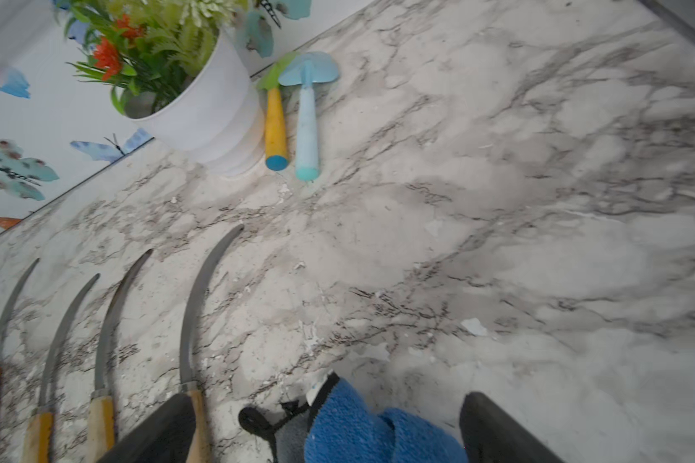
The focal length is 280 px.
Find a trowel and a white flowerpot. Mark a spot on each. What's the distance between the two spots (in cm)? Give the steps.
Trowel: pixel (268, 84), depth ~ 35.9 cm
White flowerpot: pixel (209, 124), depth ~ 27.2 cm
Difference in the image plane ~ 9.3 cm
Depth difference = 35.9 - 27.2 = 8.7 cm
Distance = sqrt(difference in the image plane**2 + depth difference**2) = sqrt(9.3**2 + 8.7**2) = 12.7 cm
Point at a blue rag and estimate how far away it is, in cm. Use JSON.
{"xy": [385, 458], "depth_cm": 14.6}
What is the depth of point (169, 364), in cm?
29.6
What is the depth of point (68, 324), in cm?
38.6
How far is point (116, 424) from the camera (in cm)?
29.6
